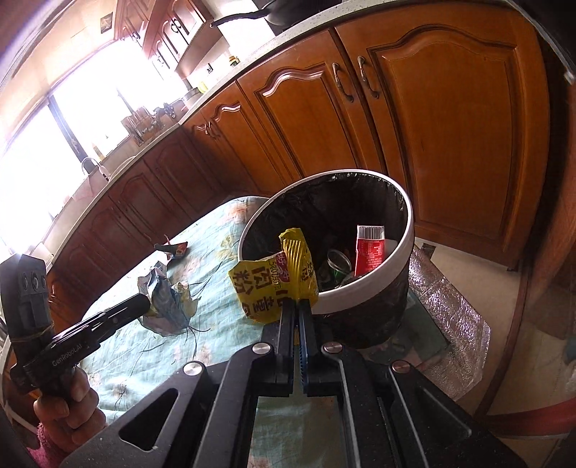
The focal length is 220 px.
1. what is distance of the yellow packet at (x=274, y=284) to the camera
Use a full sentence.
The camera sees the yellow packet at (x=274, y=284) at a depth of 0.120 m.
2. Give me the range from the camera to the surface at (x=442, y=345). Use a full sentence.
The camera depth at the surface at (x=442, y=345) is 0.278 m.
3. Camera distance of the surface at (x=326, y=277)? Use a full sentence.
The surface at (x=326, y=277) sits 0.326 m from the camera.
4. Length of the straight line joining the surface at (x=168, y=131) and the surface at (x=205, y=247)? Use a full sentence.
The surface at (x=168, y=131) and the surface at (x=205, y=247) are 1.353 m apart.
